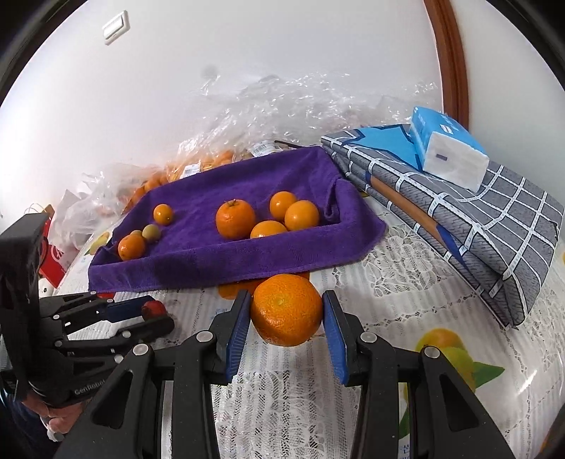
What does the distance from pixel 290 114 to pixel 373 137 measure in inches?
7.46

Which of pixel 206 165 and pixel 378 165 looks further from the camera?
pixel 206 165

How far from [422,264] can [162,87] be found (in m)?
0.596

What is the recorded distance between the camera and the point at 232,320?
0.294 feet

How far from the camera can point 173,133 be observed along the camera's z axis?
0.434 m

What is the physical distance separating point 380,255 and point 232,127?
15.40 inches

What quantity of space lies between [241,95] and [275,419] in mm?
519

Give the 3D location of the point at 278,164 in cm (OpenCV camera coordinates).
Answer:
(-1.2, -11.6, 31.8)

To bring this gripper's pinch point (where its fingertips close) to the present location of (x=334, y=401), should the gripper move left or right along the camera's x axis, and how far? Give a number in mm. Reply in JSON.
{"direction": "right", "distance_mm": 27}

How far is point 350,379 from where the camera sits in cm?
6.4

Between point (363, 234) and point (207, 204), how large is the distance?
0.753 feet

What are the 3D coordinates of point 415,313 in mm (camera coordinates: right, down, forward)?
(91, 52, 128)

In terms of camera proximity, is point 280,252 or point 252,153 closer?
point 280,252

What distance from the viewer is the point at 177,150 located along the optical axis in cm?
45.6

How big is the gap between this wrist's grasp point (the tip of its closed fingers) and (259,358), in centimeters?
4.8

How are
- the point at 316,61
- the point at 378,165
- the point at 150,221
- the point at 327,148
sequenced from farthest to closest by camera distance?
the point at 316,61
the point at 150,221
the point at 327,148
the point at 378,165

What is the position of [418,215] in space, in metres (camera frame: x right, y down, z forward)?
(0.118, -0.022, 0.168)

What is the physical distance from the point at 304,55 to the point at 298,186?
0.332 meters

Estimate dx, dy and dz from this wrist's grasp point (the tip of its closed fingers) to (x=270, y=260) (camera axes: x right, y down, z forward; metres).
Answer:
(-0.014, -0.021, 0.043)

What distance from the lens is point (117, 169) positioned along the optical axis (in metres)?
0.332

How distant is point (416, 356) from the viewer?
67mm

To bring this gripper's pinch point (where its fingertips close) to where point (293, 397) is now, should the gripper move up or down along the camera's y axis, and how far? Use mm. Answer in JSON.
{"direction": "down", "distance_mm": 58}

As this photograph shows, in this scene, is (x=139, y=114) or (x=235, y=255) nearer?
(x=235, y=255)

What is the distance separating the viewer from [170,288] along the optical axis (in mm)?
194

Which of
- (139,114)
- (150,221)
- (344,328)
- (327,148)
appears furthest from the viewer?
(139,114)

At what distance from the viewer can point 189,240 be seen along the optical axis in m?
0.247

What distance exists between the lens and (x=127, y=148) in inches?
17.47
